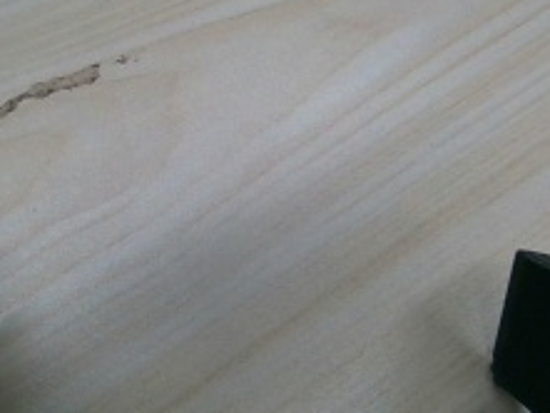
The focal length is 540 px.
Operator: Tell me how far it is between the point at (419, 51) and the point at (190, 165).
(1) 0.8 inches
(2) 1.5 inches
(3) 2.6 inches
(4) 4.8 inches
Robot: 3
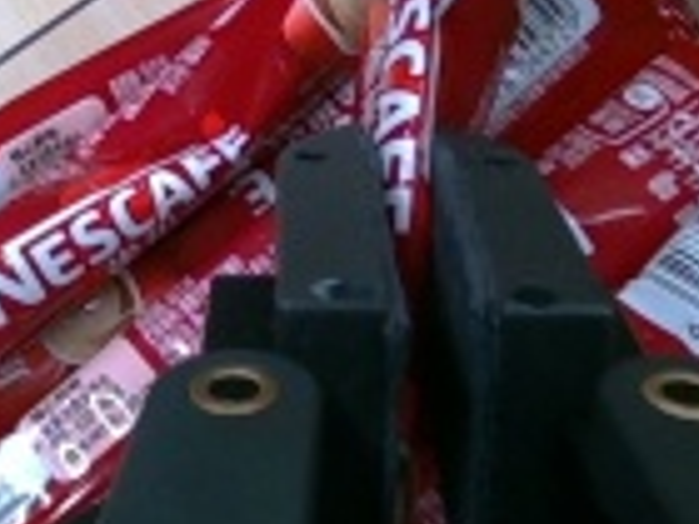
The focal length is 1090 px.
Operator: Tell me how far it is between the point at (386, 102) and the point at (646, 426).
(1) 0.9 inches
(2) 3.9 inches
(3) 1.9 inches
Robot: 3
